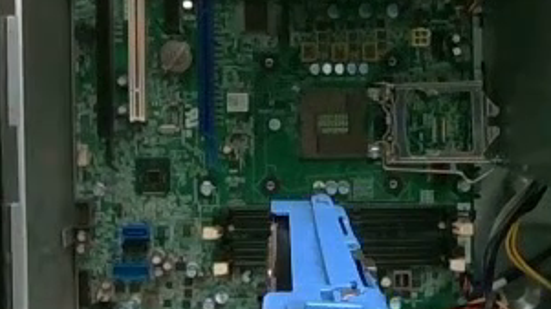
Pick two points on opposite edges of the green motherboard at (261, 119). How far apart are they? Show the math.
Physical size: about 24.4 cm
Edge pixels: (77, 119), (486, 119)
Size in pixels = 486 - 77 = 409 px
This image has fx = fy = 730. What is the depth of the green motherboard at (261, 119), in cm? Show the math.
Depth = focal length * physical size / size in pixels = 730 * 24.4 / 409 = 43.6 cm
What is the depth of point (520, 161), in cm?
38.1
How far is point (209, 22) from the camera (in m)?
0.435
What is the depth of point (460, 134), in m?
0.440
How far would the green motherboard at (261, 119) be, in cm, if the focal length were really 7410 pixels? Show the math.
Depth = focal length * physical size / size in pixels = 7410 * 24.4 / 409 = 442.1 cm
